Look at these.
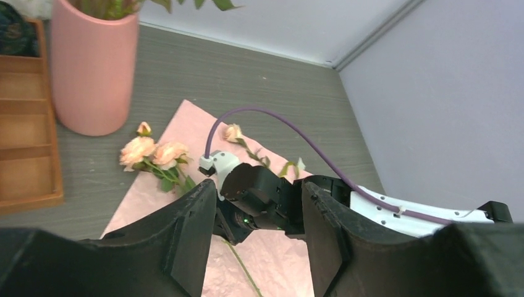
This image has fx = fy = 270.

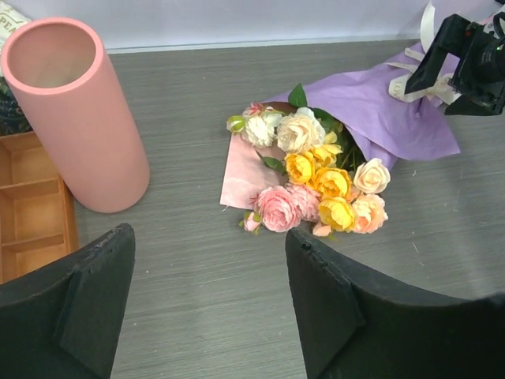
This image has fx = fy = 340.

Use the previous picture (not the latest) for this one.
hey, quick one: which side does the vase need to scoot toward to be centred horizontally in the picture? right
